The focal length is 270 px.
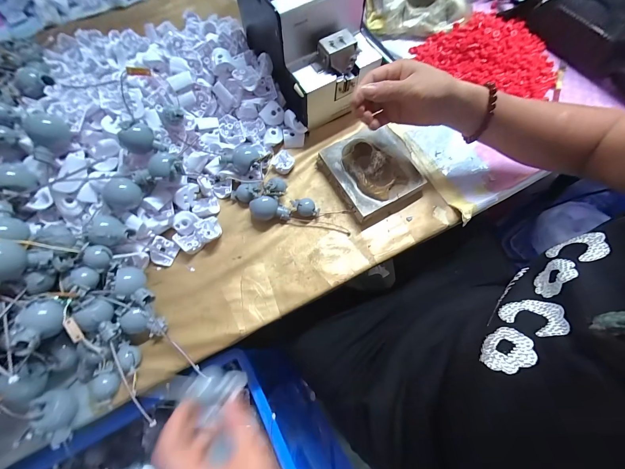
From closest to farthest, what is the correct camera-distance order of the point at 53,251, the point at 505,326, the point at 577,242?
the point at 505,326
the point at 577,242
the point at 53,251

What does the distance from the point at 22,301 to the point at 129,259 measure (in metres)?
0.10

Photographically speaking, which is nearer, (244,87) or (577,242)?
(577,242)

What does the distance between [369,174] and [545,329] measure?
0.26 m

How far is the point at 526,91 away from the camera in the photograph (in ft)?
1.49

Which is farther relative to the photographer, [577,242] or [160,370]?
[160,370]

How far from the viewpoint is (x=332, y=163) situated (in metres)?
0.38

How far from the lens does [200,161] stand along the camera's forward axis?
377 mm

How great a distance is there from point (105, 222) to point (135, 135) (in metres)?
0.11

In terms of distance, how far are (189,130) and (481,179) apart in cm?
42.1

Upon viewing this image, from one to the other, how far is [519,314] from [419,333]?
0.557ft

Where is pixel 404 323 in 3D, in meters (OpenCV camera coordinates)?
(0.125, 0.121, 0.373)

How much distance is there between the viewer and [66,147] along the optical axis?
1.110 feet

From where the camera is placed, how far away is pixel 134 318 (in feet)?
1.02

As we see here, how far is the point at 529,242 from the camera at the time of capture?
2.526ft

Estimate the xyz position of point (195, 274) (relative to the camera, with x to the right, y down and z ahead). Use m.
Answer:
(-0.151, 0.051, 0.352)

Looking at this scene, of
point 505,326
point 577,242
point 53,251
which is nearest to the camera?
point 505,326

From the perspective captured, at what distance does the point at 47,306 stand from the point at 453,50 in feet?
2.21

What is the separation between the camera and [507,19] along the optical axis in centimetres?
50.1

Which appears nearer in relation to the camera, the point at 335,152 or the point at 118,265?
the point at 118,265

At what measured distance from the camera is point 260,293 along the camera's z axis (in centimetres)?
34.3

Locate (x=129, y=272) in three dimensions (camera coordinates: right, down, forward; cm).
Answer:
(-21.2, 4.4, 31.8)

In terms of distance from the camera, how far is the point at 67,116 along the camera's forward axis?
1.133 feet
